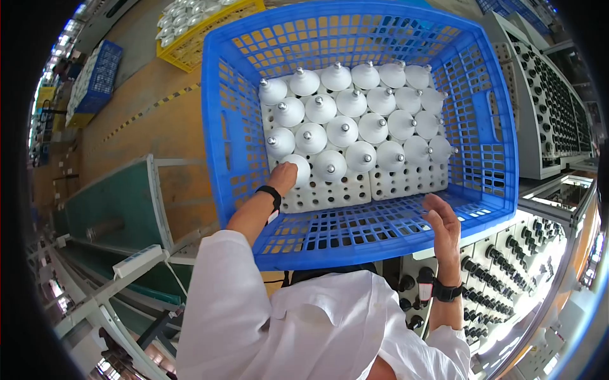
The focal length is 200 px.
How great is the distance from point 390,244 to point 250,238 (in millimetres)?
296

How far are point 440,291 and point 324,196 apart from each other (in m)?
0.546

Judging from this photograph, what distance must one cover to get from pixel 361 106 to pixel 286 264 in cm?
59.8

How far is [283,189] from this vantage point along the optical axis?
51.3 cm

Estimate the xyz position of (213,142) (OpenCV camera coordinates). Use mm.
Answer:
(-223, -103, 375)

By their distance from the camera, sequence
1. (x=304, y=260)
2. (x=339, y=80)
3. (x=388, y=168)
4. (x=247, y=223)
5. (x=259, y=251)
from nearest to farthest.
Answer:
(x=247, y=223), (x=304, y=260), (x=259, y=251), (x=339, y=80), (x=388, y=168)

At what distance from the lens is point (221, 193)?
39.2 centimetres

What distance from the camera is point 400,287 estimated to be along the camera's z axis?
59.6 cm

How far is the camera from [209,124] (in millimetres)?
363

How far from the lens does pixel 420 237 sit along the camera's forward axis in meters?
0.399

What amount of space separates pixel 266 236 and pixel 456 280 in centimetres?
52.1

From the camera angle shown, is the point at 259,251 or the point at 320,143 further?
the point at 320,143

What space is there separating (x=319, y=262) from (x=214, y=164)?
0.309 m

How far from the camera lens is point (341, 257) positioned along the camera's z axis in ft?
1.317

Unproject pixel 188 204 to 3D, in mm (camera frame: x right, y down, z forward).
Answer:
(-1074, 125, 1398)

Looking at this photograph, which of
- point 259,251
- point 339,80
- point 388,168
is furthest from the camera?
point 388,168

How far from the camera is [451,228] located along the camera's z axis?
0.289 meters

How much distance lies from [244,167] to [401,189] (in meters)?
0.593

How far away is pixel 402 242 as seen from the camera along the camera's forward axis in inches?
15.57

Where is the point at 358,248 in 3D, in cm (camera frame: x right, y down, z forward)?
(9.7, 13.3, 41.9)

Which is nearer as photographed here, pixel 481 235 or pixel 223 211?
pixel 223 211

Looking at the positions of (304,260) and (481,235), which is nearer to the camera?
(304,260)

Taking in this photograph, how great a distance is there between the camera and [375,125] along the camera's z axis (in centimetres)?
68.0
